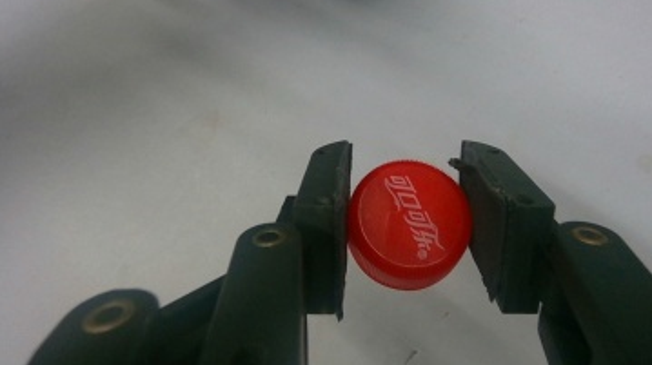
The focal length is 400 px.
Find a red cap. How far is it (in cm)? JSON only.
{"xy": [407, 226], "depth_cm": 8.3}
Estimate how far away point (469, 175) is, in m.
0.09
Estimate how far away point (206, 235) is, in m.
0.17
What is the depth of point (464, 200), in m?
0.09
